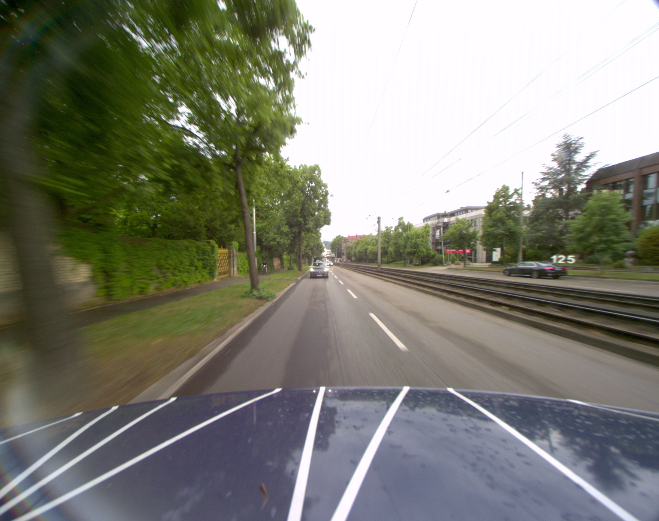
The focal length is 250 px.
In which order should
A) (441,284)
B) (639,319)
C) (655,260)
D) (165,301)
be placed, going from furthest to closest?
(655,260) > (441,284) > (165,301) > (639,319)

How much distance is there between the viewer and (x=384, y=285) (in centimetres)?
1572

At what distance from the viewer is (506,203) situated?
30.0 metres

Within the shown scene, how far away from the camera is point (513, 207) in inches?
1176

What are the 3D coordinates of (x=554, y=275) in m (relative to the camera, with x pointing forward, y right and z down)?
(20.65, 18.16, 1.23)

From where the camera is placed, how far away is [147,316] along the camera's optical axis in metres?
6.91

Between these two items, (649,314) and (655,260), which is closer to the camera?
(649,314)

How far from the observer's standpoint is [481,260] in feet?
176

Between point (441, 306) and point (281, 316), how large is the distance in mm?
5493

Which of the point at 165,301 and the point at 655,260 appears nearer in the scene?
the point at 165,301

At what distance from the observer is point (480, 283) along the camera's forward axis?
656 inches

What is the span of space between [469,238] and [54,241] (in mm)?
43052

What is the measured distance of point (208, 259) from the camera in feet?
52.0

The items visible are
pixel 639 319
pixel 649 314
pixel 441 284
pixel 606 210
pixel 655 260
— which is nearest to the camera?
pixel 639 319

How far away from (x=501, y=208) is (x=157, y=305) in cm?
3654

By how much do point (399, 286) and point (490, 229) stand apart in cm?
2161

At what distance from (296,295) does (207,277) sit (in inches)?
295

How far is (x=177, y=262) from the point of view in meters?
12.9

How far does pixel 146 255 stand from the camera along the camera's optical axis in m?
10.5

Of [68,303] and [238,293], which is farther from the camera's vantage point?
[238,293]

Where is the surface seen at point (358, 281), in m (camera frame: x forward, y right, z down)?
(19.41, 2.24, 1.63)

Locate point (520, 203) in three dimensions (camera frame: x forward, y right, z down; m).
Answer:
(29.35, 21.94, -6.52)

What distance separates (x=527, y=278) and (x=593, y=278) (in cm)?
401
